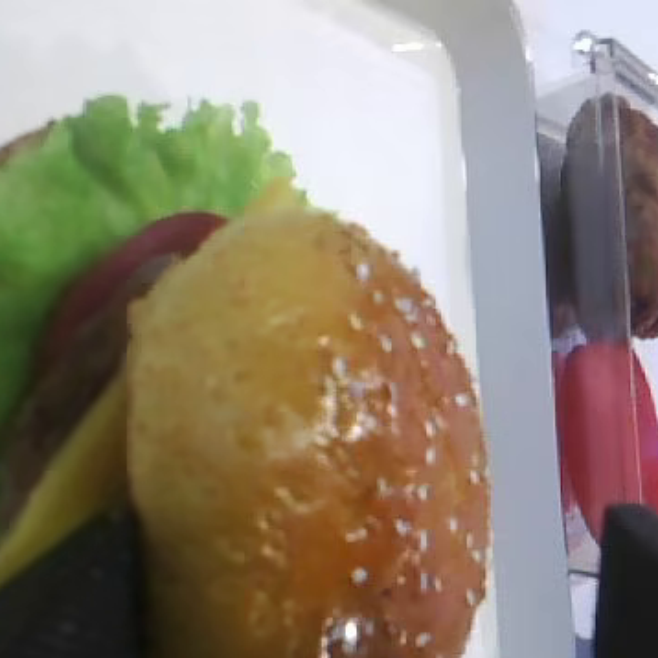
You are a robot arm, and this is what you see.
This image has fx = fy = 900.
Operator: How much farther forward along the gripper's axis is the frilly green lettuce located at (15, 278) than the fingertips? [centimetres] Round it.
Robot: 3 centimetres
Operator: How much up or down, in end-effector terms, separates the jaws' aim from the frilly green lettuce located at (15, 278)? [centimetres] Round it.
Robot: up 4 centimetres
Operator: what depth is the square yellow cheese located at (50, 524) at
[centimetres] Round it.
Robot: 11 centimetres
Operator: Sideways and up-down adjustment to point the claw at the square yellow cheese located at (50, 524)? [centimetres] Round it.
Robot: left 4 centimetres and up 1 centimetre
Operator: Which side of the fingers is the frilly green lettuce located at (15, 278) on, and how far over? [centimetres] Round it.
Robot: left 5 centimetres
